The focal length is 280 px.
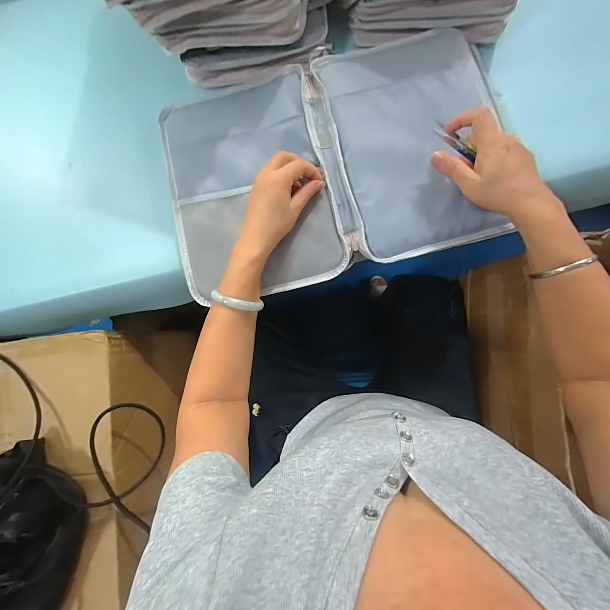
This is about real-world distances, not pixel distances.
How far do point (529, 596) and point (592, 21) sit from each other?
0.96 metres

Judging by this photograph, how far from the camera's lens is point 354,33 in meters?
0.41

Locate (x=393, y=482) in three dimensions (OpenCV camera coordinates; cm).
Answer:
(7.7, 15.5, 24.7)

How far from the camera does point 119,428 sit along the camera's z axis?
0.43 m

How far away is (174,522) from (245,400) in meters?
0.15

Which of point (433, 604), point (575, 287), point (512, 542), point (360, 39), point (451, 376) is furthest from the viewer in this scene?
point (451, 376)

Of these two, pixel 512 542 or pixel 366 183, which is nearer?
pixel 512 542

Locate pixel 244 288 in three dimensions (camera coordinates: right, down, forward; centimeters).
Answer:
(-7.4, -2.1, 33.6)

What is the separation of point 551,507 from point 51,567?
571 mm

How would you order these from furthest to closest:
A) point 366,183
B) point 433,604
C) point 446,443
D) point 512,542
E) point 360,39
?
point 360,39 → point 366,183 → point 446,443 → point 512,542 → point 433,604

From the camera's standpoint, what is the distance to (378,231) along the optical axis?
14.50 inches

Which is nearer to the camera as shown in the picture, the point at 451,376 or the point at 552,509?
the point at 552,509

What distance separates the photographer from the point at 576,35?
581 millimetres

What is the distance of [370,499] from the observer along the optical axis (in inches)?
8.75

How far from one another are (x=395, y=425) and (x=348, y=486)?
0.08 m

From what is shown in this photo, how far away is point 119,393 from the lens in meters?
0.44

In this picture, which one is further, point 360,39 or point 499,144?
point 360,39

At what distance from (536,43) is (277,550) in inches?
40.63

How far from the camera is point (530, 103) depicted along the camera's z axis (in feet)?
2.23

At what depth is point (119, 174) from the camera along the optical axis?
1.443ft

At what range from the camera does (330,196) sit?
14.86 inches

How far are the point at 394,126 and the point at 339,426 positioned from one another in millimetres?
394

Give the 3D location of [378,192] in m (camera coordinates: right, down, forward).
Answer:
(0.100, -0.155, 0.375)
